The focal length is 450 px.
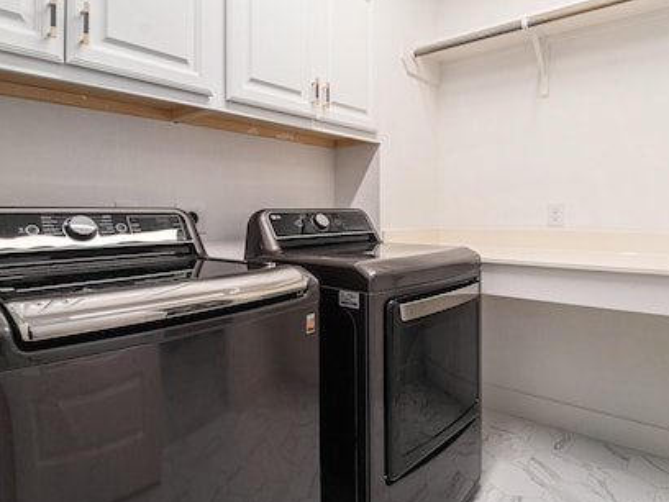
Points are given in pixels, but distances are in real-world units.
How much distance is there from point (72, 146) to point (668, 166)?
2362 millimetres

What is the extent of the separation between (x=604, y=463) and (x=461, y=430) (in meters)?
0.86

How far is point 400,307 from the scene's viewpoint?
133 cm

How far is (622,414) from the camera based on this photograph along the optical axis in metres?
2.11

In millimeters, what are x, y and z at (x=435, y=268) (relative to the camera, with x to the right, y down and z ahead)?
(337, 53, 1454)

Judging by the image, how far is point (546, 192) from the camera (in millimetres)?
2239

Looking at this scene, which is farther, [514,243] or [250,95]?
[514,243]

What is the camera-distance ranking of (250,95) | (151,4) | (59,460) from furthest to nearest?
(250,95) > (151,4) > (59,460)

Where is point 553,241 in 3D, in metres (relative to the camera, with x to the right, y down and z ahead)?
(1.13, -0.05, 2.22)

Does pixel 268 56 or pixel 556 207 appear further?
pixel 556 207

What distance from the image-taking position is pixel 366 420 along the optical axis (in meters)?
1.31

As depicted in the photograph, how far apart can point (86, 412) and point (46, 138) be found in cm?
99

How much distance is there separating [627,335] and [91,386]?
7.30 ft

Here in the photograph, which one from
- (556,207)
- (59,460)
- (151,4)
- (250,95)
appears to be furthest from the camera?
(556,207)

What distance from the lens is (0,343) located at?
0.71m

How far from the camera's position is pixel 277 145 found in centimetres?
207

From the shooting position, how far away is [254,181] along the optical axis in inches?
78.0

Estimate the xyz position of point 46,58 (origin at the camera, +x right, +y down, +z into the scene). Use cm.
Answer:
(-71, -48, 113)

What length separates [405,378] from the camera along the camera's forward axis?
139 cm

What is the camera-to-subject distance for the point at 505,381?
249 centimetres

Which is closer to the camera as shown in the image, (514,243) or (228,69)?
(228,69)

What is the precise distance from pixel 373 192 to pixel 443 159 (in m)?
0.67

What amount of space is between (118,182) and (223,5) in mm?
697
